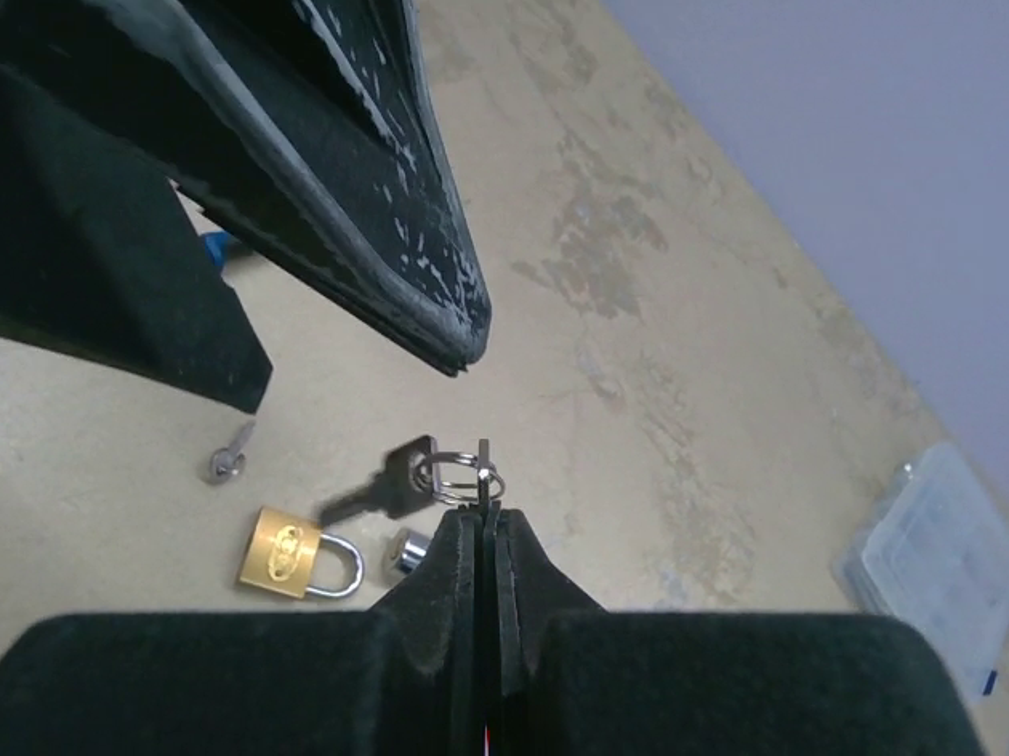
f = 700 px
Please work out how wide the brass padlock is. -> ~33 mm
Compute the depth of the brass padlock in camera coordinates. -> ~322 mm
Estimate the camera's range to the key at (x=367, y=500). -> ~358 mm
